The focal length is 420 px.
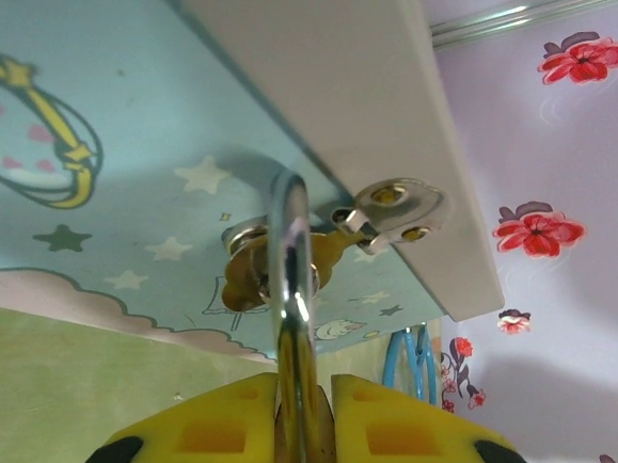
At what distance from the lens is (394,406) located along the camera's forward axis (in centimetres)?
7.3

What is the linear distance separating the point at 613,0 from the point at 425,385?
2.114 ft

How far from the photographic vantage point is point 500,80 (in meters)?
0.71

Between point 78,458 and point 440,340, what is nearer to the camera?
point 78,458

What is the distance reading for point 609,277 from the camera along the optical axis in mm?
584

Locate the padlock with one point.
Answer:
(292, 292)

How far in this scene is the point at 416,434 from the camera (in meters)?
0.07

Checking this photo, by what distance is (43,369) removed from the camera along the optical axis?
11.2 cm

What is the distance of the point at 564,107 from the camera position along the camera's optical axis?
0.65m

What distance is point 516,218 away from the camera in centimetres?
65.3

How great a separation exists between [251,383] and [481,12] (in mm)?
798

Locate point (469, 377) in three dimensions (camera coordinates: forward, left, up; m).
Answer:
(0.636, -0.244, -0.222)

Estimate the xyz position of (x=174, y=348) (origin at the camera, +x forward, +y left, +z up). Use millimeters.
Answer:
(154, 50, -44)

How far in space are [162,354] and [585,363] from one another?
624 mm

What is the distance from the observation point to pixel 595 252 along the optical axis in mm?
597

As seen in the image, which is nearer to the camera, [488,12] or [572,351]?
[572,351]

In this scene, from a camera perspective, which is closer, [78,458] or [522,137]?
[78,458]
